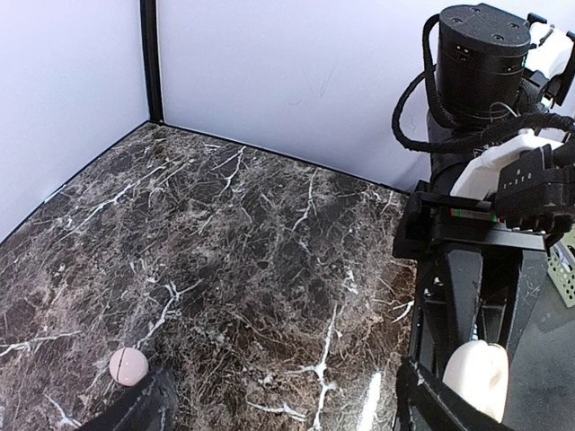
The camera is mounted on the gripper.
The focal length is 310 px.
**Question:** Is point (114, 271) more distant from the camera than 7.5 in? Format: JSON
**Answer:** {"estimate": true}

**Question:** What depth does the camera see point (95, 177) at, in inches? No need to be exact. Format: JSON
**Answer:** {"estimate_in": 23}

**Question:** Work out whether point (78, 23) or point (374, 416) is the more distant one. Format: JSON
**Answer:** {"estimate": "point (78, 23)"}

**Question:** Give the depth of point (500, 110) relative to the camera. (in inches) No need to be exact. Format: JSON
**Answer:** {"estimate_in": 6}

